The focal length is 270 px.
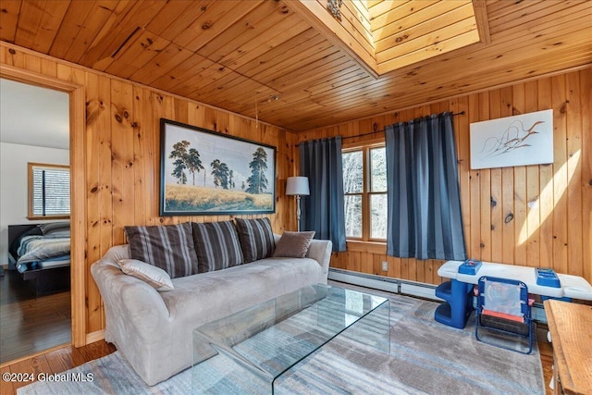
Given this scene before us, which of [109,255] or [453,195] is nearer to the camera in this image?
[109,255]

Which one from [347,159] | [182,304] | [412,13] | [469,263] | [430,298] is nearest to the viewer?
[182,304]

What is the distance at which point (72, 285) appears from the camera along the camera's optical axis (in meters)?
2.20

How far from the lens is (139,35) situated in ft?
6.06

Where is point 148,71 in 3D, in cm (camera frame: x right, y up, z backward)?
(-128, 109, -233)

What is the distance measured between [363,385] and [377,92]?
2608mm

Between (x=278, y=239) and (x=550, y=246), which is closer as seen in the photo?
(x=550, y=246)

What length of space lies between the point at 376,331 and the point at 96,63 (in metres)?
3.21

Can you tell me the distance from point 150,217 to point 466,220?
10.9 ft

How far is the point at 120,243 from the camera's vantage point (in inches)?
95.9

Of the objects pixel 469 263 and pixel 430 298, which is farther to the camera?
pixel 430 298

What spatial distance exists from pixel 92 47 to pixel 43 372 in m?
2.28

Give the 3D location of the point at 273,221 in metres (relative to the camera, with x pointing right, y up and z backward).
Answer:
(-0.34, -0.36, -3.99)

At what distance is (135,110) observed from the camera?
2.55 metres

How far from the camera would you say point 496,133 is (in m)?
2.74

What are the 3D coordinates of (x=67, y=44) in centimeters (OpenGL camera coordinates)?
(-164, 109, -192)

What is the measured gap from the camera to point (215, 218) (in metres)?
3.23

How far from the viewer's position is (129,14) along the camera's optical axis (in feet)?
5.38

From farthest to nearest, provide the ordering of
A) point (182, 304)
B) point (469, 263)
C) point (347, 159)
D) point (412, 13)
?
point (347, 159), point (469, 263), point (412, 13), point (182, 304)

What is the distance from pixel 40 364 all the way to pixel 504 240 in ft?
13.3

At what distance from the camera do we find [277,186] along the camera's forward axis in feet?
13.3

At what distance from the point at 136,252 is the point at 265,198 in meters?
1.86

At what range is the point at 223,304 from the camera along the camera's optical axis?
2057 millimetres
